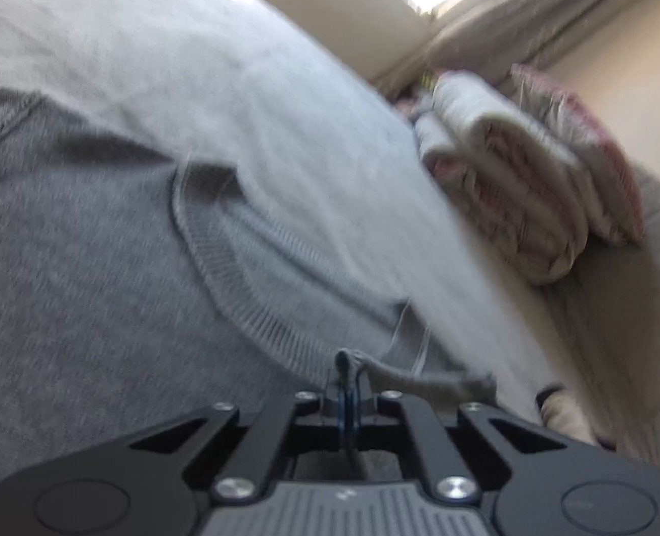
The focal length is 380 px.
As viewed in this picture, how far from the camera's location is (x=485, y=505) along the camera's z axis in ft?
0.179

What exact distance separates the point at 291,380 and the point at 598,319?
0.950m

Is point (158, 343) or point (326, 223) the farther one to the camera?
point (326, 223)

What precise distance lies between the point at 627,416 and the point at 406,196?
0.691 metres

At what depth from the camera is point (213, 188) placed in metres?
0.191

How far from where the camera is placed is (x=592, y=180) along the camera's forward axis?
0.777 metres

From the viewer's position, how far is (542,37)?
5.520ft

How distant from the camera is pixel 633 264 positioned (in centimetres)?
80.8

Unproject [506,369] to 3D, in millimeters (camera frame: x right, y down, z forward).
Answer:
(200, 114, 386)

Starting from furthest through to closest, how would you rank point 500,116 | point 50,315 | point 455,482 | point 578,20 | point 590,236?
1. point 578,20
2. point 590,236
3. point 500,116
4. point 50,315
5. point 455,482

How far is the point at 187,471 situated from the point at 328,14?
7.343ft

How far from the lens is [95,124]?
14.6 cm

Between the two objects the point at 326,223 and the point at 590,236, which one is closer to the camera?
the point at 326,223

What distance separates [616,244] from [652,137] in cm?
65.9

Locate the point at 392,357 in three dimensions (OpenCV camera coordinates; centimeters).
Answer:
(3.9, 5.5, 22.7)

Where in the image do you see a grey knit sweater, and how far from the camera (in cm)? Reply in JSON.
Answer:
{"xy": [73, 260], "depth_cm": 11.0}

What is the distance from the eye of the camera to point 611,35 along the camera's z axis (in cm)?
147.7

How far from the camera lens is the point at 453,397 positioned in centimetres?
20.4
